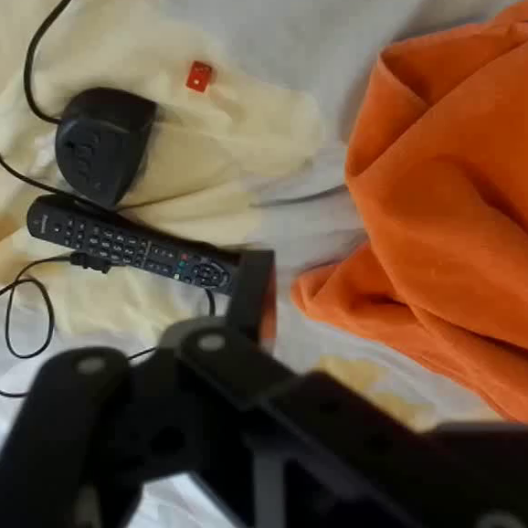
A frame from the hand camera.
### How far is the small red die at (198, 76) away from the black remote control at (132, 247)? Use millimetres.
183 mm.

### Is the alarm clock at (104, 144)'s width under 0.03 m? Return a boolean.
False

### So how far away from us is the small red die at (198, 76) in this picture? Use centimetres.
49.8 cm.

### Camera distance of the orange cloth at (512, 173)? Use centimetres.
47.1 cm.

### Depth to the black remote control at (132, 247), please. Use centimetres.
59.6 cm.

